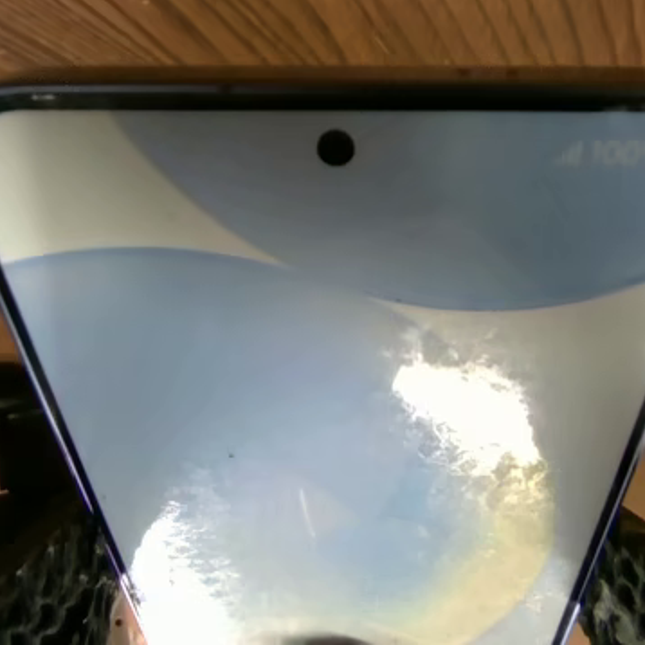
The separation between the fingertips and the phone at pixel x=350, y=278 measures 4.8 cm.
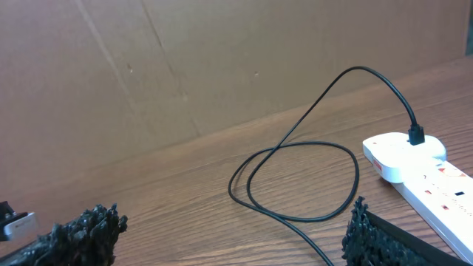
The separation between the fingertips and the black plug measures 27.1 cm.
